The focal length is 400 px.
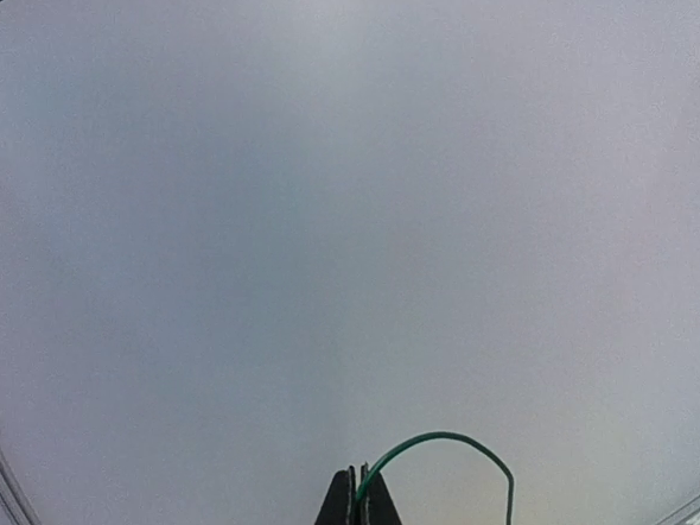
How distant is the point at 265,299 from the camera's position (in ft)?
1.148

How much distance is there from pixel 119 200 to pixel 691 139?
66.5cm

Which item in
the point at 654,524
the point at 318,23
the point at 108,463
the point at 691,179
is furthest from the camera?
the point at 654,524

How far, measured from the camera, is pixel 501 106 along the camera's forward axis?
347 millimetres

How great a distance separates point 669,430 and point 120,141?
784 millimetres

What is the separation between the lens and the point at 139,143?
320 mm

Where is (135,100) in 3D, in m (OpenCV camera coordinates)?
(-0.197, -0.151, 0.314)

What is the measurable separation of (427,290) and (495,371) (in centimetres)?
11.6

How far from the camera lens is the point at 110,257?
33.1cm

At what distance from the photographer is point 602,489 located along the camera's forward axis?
42.5cm

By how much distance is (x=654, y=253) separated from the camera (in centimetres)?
38.6

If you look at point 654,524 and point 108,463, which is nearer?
point 108,463

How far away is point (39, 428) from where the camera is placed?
0.343 metres

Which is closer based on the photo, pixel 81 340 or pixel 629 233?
pixel 81 340

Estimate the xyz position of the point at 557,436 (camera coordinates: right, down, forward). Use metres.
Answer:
(0.246, 0.204, 0.401)

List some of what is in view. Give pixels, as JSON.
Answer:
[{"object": "green wire", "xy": [443, 435]}]

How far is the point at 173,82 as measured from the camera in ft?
1.036

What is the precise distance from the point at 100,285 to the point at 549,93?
1.582ft
